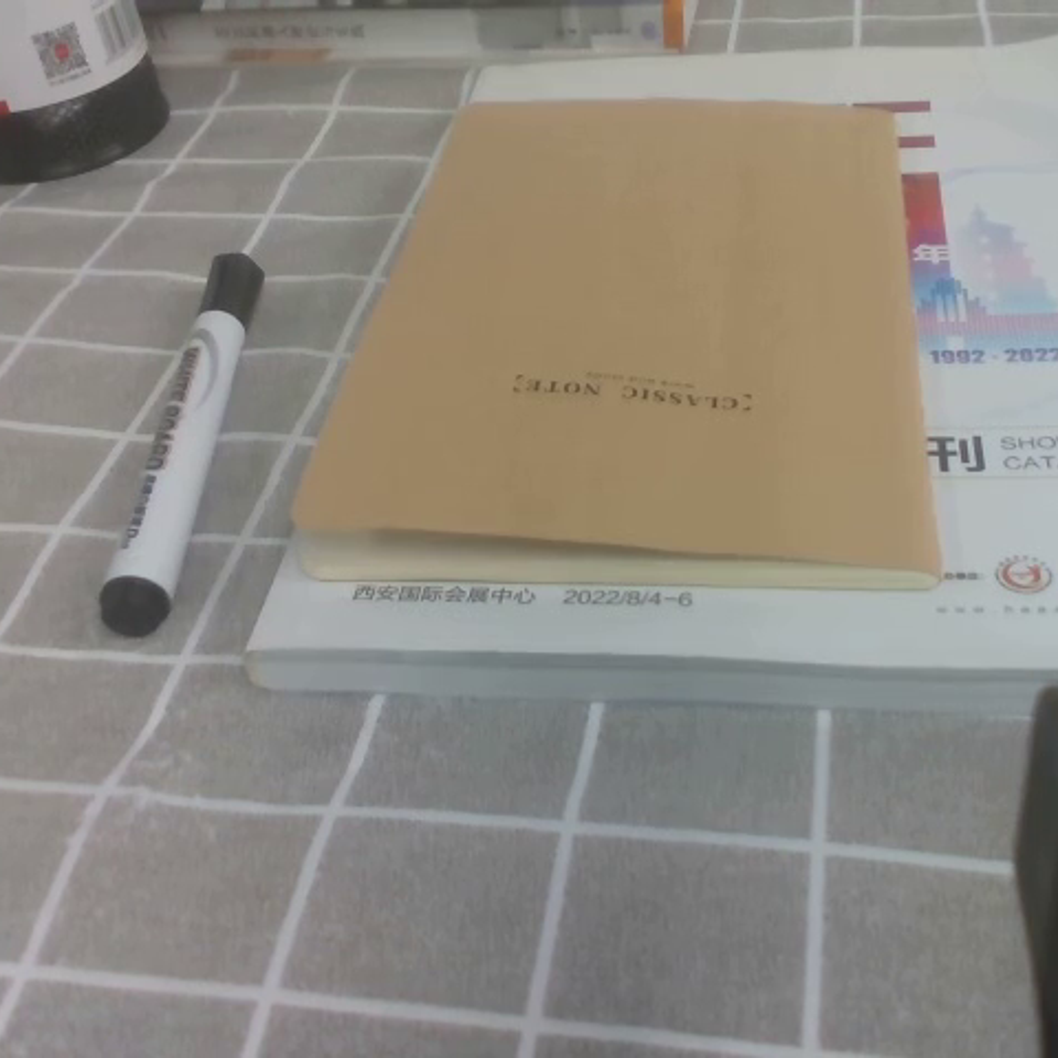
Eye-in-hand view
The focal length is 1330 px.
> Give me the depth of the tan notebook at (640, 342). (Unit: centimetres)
about 34.2 cm
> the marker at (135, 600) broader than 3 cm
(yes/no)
no
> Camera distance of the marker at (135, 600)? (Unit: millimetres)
about 309 mm
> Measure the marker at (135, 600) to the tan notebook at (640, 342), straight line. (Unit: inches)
about 5.4 in
